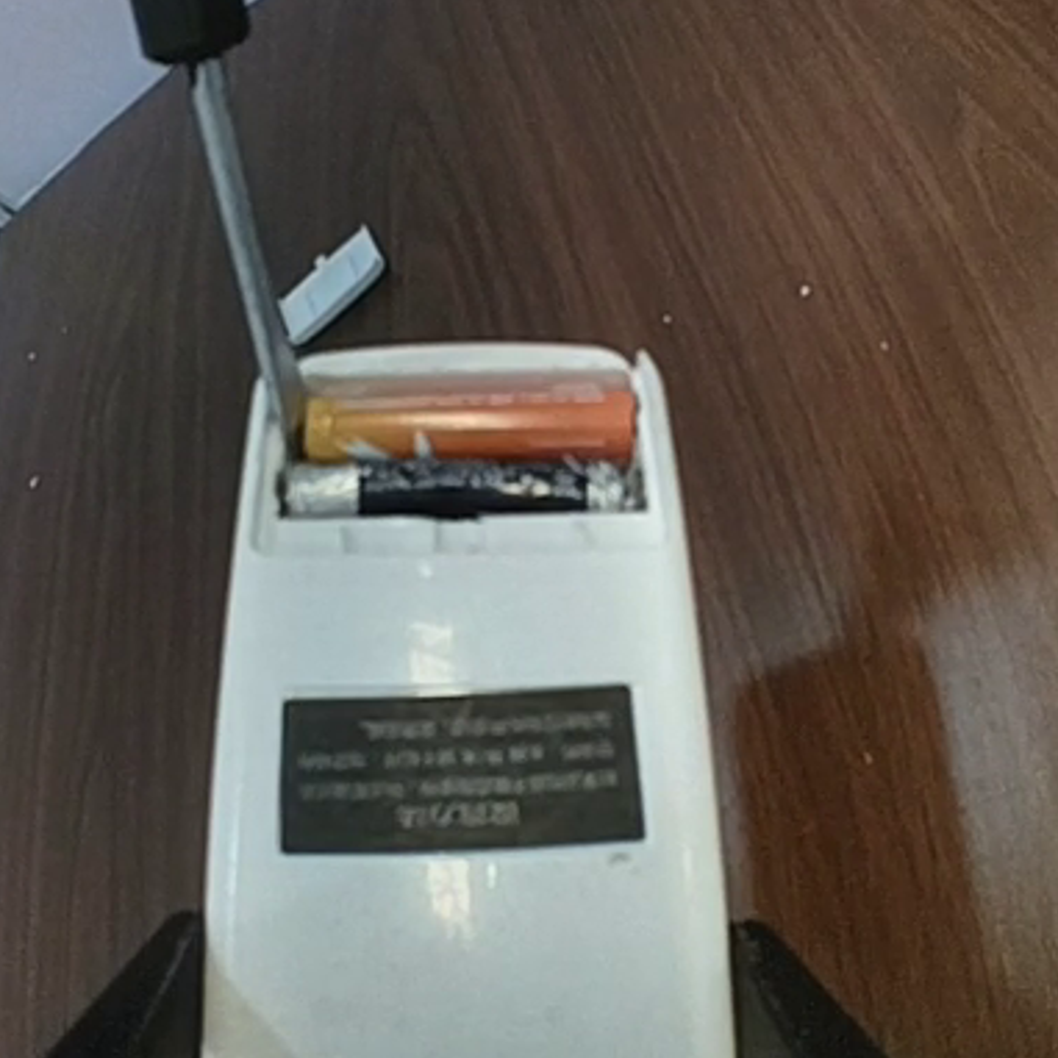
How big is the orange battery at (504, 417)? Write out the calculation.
Physical size ≈ 4.2 cm
Edges: (306, 416), (634, 419)
Size in the image = √((634 - 306)² + (419 - 416)²) = 328 px
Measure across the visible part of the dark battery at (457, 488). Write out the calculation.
Physical size ≈ 4.3 cm
Edges: (284, 488), (631, 488)
Size in the image = 631 - 284 = 347 px
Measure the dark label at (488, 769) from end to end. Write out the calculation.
Physical size ≈ 3.6 cm
Edges: (281, 779), (636, 763)
Size in the image = √((636 - 281)² + (779 - 763)²) = 355 px
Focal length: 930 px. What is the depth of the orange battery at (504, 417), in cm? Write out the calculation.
Depth = focal length × physical size / size in the image = 930 × 4.2 / 328 = 11.9 cm
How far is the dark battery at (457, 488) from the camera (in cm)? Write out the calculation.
Depth = focal length × physical size / size in the image = 930 × 4.3 / 347 = 11.5 cm
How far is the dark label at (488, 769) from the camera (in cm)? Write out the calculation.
Depth = focal length × physical size / size in the image = 930 × 3.6 / 355 = 9.4 cm
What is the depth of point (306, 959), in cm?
8.1
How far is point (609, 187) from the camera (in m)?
0.303
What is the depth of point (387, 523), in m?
0.109
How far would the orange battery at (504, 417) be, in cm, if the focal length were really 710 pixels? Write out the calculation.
Depth = focal length × physical size / size in the image = 710 × 4.2 / 328 = 9.1 cm
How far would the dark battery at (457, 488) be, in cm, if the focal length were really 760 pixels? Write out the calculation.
Depth = focal length × physical size / size in the image = 760 × 4.3 / 347 = 9.4 cm
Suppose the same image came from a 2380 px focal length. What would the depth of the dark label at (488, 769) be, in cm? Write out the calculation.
Depth = focal length × physical size / size in the image = 2380 × 3.6 / 355 = 24.1 cm
